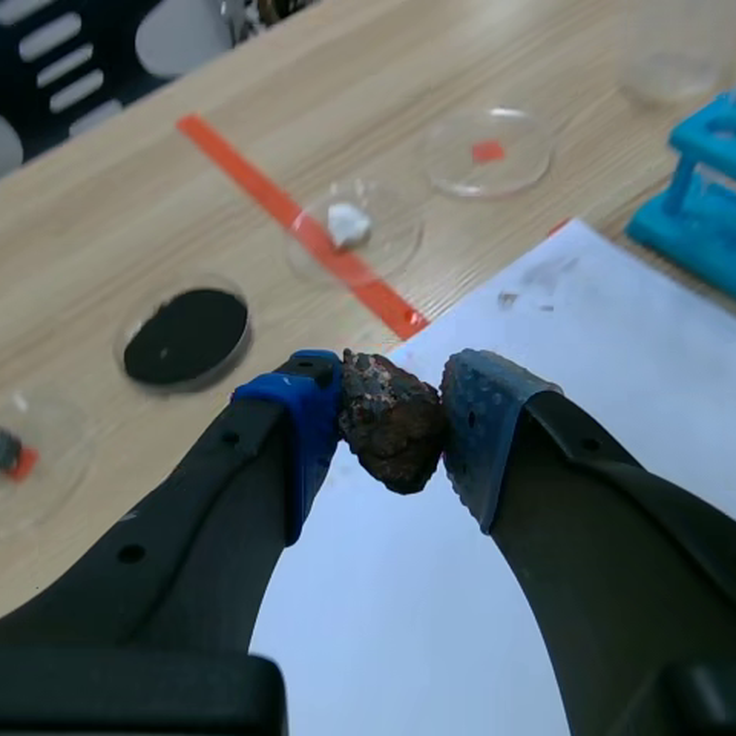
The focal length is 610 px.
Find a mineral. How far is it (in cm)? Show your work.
Location: (390, 440)
Opposite edges: (389, 489), (396, 365)
Size in the image = √((396 − 389)² + (489 − 365)²) = 124 px
Actual size ≈ 2.9 cm
Distance from the camera = focal length × actual size / size in the image = 610 × 2.9 / 124 = 14.3 cm
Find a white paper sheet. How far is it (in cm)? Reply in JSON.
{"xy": [638, 399], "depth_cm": 30.3}
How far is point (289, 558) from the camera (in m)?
0.293
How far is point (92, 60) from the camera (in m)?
1.084
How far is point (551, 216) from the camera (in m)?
0.383
